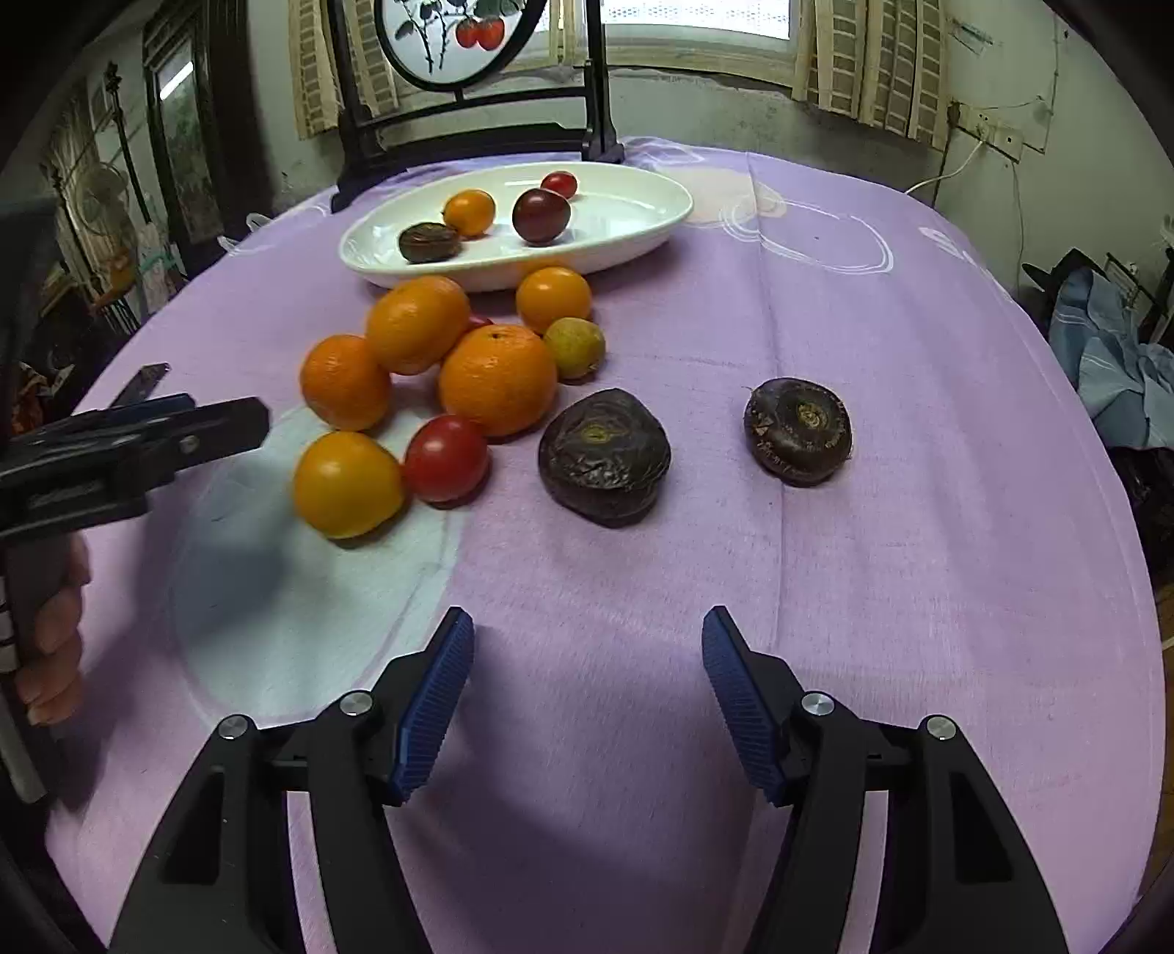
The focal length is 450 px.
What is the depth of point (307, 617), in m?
0.132
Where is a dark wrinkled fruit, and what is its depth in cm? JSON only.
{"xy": [605, 455], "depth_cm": 14.2}
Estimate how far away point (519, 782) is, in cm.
10.4
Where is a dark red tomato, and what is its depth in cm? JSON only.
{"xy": [446, 461], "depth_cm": 14.5}
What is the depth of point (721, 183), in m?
0.343
